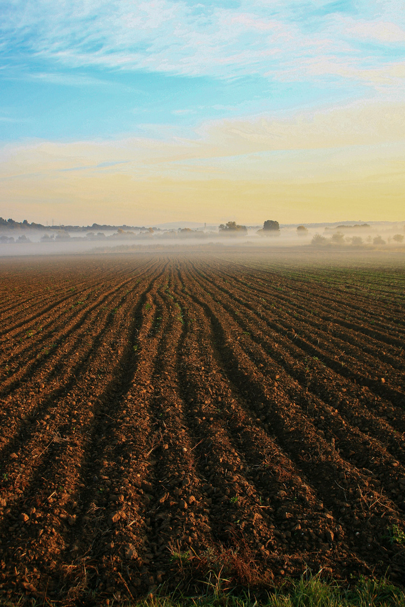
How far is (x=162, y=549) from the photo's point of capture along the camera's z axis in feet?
10.4

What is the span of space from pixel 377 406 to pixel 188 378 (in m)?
3.98

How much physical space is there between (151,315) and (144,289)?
758cm

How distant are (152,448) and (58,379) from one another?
3.42 m

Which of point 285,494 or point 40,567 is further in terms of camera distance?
point 285,494

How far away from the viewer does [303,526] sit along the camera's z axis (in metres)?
3.43

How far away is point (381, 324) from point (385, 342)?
6.46ft

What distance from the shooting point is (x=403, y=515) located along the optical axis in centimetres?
359

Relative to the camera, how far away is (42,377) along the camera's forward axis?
23.0ft

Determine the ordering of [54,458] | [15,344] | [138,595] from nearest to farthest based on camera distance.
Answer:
[138,595], [54,458], [15,344]

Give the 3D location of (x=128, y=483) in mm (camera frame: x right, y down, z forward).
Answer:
(-971, 2366, 3975)

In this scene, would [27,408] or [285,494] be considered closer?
[285,494]

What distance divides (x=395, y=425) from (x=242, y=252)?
2952 inches

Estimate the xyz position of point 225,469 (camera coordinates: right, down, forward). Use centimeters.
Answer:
(33, 234, 428)

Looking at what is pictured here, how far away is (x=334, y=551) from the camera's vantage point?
125 inches

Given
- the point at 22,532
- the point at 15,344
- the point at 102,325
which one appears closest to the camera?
the point at 22,532

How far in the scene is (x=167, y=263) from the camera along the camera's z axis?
4788 cm

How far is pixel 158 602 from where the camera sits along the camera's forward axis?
8.77 ft

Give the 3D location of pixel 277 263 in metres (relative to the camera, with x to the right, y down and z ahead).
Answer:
(10.65, -5.71, 42.97)

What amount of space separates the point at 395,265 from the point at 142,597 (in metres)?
45.0

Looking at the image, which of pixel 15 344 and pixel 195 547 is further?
pixel 15 344

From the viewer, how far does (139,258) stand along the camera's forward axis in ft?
199

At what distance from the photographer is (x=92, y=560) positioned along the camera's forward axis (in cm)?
304
